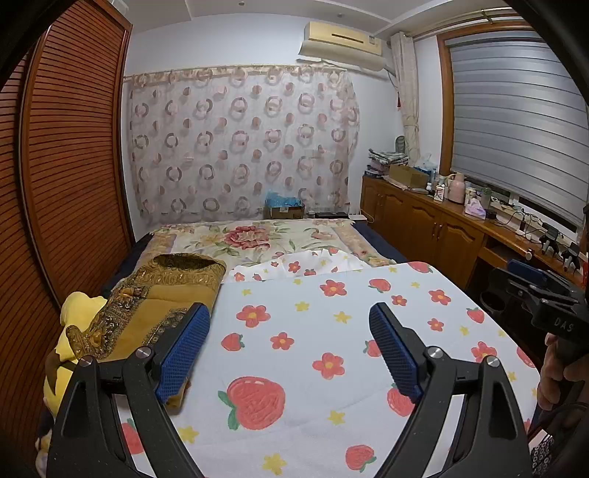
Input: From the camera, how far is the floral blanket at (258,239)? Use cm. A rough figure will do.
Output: 123 centimetres
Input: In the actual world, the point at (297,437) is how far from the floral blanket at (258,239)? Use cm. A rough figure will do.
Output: 109 centimetres
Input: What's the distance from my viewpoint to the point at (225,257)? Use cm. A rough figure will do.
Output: 105 centimetres
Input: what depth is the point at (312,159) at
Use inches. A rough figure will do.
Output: 79 inches
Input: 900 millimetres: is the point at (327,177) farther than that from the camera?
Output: yes
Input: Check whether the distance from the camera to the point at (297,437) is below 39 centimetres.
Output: yes
